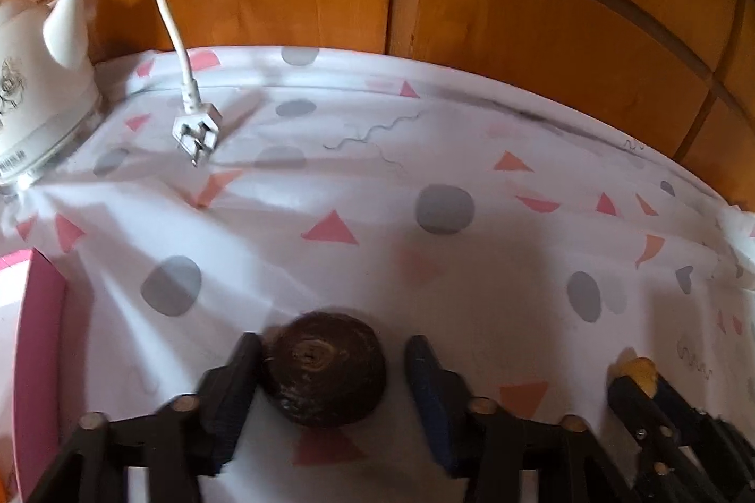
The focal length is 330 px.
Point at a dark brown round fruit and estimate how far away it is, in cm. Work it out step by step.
Position in the image: (324, 365)
Opposite edges: (264, 369), (385, 369)
Apparent size = 385 - 264 = 121 px
Real size ≈ 4.0 cm
Depth = focal length × real size / apparent size = 330 × 4.0 / 121 = 10.9 cm
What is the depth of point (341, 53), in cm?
22.8
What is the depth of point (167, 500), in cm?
4.3
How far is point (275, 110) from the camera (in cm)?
22.8
